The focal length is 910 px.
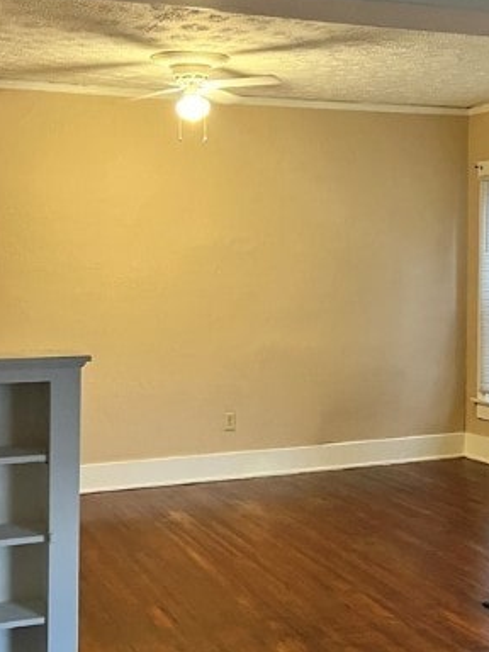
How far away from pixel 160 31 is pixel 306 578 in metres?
2.69

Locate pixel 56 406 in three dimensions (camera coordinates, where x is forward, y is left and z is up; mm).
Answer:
(3015, 620, -265)

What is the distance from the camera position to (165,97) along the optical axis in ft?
19.7

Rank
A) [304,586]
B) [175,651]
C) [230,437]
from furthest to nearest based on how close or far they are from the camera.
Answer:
[230,437]
[304,586]
[175,651]

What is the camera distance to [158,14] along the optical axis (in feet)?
13.1

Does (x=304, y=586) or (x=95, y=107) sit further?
(x=95, y=107)

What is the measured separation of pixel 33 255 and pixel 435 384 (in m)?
3.19

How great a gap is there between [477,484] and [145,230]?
281 cm

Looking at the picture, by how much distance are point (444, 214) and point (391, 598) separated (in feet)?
11.9

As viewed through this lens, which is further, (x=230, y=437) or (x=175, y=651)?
(x=230, y=437)

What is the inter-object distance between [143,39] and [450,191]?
3.25 meters

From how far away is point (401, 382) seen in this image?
6889 mm

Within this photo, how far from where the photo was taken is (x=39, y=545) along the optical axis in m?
3.14

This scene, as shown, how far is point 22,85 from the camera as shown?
18.5ft

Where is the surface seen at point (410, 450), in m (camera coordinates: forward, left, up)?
(6.92, -1.25, -0.94)

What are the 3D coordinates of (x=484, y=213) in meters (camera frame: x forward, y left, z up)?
(6.85, -1.80, 0.85)

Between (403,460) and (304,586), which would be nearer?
(304,586)

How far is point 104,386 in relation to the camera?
5.99 meters

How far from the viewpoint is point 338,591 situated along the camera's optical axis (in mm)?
4196

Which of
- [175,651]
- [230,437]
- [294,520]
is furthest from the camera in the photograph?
[230,437]

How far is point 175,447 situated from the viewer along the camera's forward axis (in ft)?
20.4

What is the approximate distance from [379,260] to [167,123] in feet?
6.19

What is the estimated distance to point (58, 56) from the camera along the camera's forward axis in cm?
492
